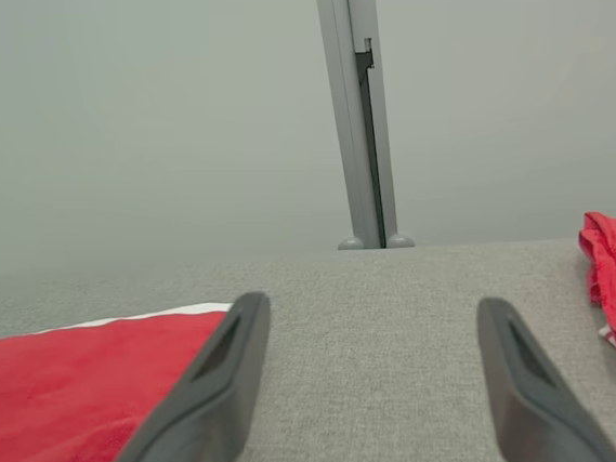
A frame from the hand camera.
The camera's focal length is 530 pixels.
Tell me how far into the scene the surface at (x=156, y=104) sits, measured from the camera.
I'd say 30 in.
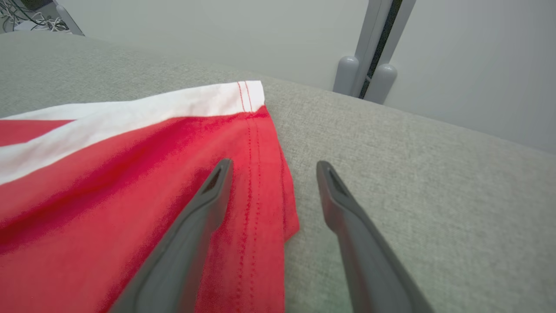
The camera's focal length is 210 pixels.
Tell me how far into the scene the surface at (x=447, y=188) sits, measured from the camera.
I'd say 6 in.
